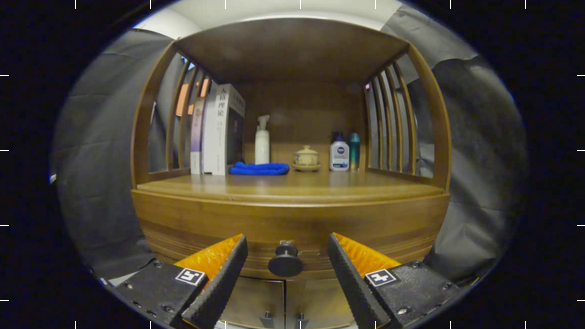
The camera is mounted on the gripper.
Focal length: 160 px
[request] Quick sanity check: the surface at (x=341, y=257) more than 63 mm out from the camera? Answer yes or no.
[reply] Yes.
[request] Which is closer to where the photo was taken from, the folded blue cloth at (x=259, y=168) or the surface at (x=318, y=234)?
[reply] The surface at (x=318, y=234).
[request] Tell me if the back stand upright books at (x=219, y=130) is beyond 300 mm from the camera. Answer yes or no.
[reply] Yes.
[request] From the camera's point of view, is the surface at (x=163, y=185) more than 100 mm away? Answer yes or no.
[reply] Yes.
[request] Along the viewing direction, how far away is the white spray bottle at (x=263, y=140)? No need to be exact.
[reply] 488 mm.
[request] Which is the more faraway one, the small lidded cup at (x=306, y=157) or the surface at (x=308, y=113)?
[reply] The surface at (x=308, y=113).
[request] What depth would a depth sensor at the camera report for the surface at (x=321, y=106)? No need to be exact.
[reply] 532 mm.
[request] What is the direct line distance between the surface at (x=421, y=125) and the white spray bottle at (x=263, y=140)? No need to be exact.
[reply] 915 mm.
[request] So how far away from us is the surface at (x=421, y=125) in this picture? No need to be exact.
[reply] 733 mm.
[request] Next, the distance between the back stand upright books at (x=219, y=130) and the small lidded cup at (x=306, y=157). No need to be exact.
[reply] 247 mm.
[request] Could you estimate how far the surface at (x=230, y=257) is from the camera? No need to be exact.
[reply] 99 mm.
